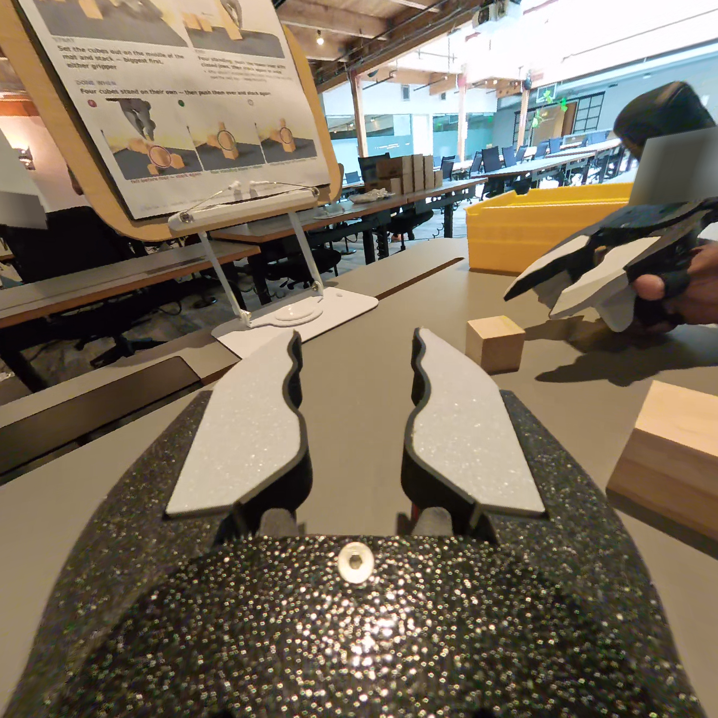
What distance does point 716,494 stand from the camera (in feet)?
0.463

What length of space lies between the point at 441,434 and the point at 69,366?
3.227 m

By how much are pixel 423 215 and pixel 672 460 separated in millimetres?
3035

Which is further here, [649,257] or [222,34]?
[222,34]

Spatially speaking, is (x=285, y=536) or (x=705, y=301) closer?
(x=285, y=536)

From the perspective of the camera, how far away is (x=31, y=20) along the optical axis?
0.908 ft

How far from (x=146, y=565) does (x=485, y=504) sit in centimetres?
6.5

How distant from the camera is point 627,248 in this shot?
0.240 m

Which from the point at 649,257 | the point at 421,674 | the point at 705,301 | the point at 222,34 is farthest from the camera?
the point at 222,34

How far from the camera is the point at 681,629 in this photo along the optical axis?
12.5 centimetres

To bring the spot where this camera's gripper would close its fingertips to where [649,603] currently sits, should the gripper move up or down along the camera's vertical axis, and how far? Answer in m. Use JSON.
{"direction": "down", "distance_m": 0.050}

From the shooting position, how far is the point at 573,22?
4928 millimetres

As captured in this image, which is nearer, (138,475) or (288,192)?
(138,475)

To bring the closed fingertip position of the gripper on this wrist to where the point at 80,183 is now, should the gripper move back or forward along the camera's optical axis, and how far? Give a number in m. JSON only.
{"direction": "forward", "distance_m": 0.166}

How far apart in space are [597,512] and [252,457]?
0.075m

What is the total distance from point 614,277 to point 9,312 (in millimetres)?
1744

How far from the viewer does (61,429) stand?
0.993ft

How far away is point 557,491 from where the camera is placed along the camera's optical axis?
66 millimetres

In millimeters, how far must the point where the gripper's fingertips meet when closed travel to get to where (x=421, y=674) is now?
117

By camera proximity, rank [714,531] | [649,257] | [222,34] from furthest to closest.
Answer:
1. [222,34]
2. [649,257]
3. [714,531]

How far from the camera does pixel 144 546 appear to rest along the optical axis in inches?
2.17

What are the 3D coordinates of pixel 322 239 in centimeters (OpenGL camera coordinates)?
(-22.7, 75.1, -189.2)

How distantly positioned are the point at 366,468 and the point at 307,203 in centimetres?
40.0

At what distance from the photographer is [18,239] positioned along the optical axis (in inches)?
81.61

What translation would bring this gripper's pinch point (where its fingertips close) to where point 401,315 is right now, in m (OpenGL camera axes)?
(0.060, 0.052, -0.280)

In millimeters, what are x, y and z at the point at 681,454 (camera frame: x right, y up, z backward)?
(154, -46, -144)

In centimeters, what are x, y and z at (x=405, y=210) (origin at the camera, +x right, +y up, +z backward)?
(37.5, 120.7, -244.7)
